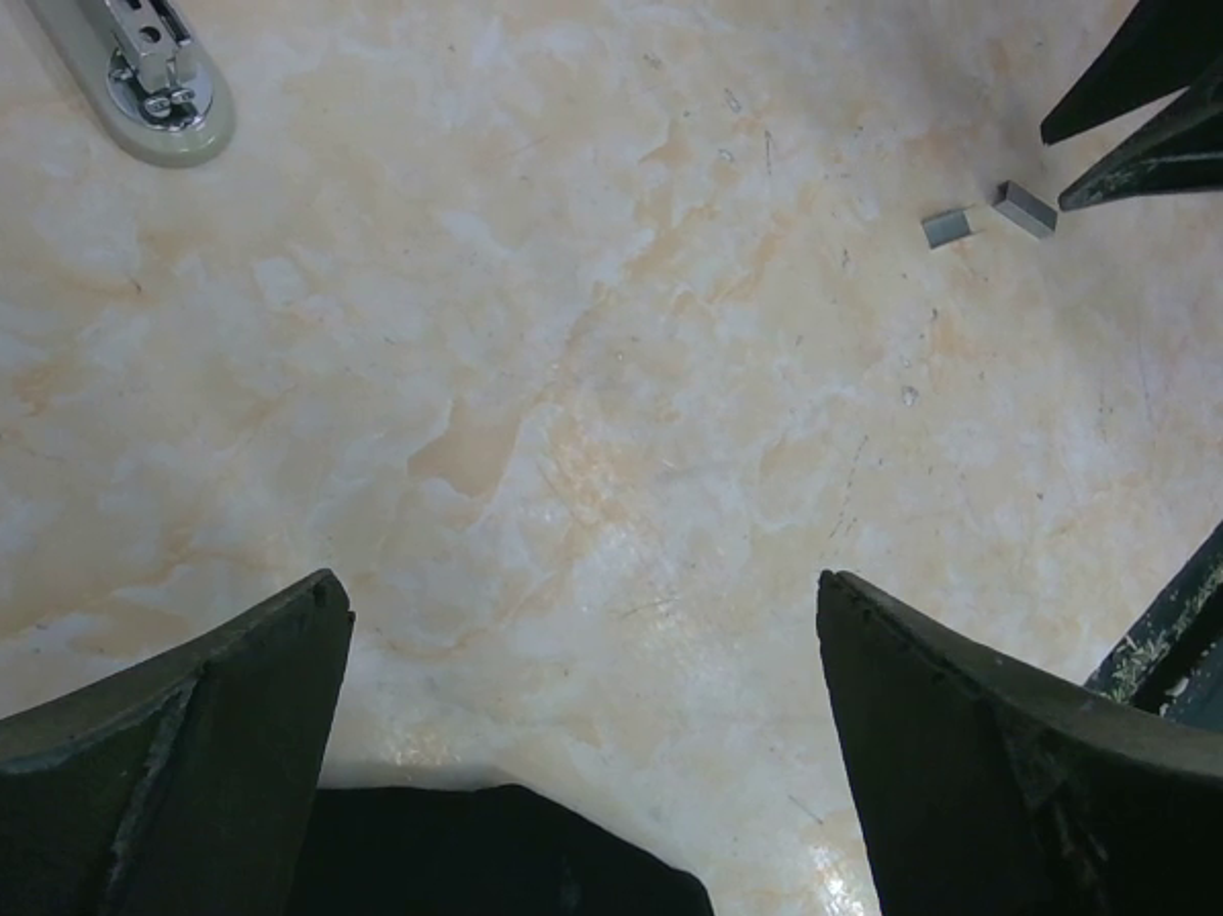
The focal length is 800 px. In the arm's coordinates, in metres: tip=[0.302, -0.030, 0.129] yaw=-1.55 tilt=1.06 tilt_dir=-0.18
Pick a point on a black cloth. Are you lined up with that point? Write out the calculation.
Black cloth: pixel (493, 884)
Spot straight below the gripper: (463, 605)
Error right in the picture ≈ 0.007 m
Error up in the picture ≈ -0.083 m
Picture right, in the arm's axes = (cos(yaw), sin(yaw)) = (cos(-1.55), sin(-1.55)) = (0.021, -1.000)
Picture up, in the arm's axes = (-sin(yaw), cos(yaw)) = (1.000, 0.021)
Move = error right · picture right + error up · picture up = 0.007 · (0.021, -1.000) + (-0.083) · (1.000, 0.021) = (-0.083, -0.009) m
New position = tip + move = (0.302, -0.030) + (-0.083, -0.009) = (0.219, -0.039) m
Distance to move = √((-0.083)² + (-0.009)²) = 0.083 m
Lined up (within 0.02 m)? 0.083 ≥ 0.02, so no
